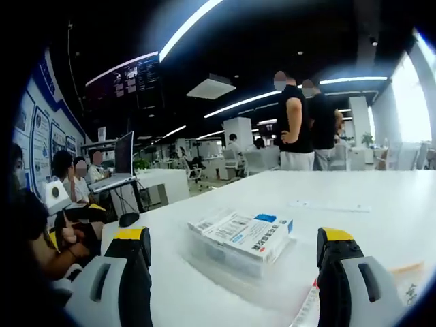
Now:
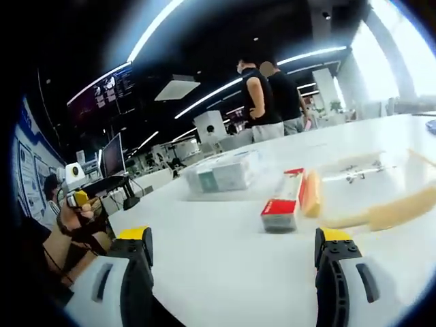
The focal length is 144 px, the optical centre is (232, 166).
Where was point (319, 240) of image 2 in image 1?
on the gripper
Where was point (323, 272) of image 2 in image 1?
on the gripper
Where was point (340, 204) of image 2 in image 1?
out of view
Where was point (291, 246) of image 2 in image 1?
out of view
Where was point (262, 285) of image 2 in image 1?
out of view
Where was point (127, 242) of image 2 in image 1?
on the gripper
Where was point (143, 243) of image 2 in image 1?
on the gripper
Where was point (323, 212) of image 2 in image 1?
out of view
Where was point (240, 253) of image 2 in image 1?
out of view
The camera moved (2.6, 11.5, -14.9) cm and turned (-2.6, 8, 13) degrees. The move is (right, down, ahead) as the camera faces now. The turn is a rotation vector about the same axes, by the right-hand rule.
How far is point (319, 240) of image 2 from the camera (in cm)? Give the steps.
In image 1: it moves with the camera, so can't triangulate
Depth by eye ~ 8.3 cm
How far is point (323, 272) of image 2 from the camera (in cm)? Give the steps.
In image 1: it moves with the camera, so can't triangulate
Depth by eye ~ 5.0 cm
